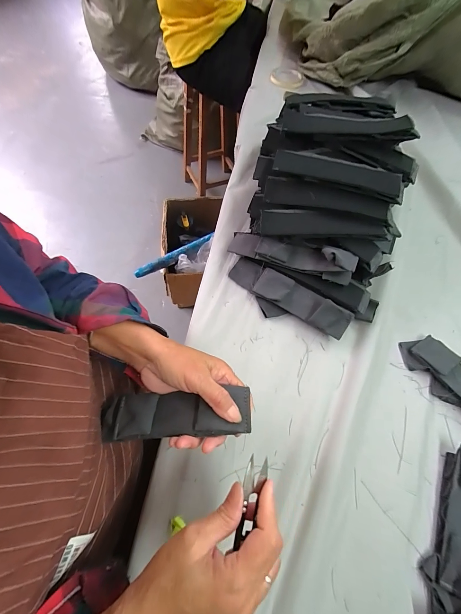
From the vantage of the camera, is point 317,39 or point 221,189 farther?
point 221,189

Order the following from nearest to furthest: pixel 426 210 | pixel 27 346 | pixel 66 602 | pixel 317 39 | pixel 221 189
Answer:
1. pixel 27 346
2. pixel 66 602
3. pixel 426 210
4. pixel 317 39
5. pixel 221 189

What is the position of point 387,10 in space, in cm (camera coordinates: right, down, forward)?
(34.6, -65.2, 58.6)

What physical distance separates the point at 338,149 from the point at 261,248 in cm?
19.3

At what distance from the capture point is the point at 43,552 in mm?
181

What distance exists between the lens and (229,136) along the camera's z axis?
148.9 centimetres

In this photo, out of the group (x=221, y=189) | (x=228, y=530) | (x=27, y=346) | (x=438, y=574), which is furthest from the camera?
(x=221, y=189)

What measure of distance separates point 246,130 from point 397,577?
79.3cm

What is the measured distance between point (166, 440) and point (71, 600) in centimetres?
15.6

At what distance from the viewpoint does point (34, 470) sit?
19.0cm

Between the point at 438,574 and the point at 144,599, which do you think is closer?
the point at 144,599

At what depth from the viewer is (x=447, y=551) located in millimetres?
294

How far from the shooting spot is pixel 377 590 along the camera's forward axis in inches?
11.48

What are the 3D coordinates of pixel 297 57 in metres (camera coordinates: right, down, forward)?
(0.196, -0.731, 0.780)

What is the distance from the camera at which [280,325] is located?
0.416m

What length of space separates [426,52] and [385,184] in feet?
1.904

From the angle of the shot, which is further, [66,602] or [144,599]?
[66,602]

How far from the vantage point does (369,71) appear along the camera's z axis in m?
0.684

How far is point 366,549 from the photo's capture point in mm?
305

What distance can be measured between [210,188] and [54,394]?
1.477 m

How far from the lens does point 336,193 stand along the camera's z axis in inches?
15.30

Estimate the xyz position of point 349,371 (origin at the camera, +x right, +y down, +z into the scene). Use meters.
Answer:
(0.175, 0.094, 0.392)

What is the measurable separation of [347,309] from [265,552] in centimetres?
31.0
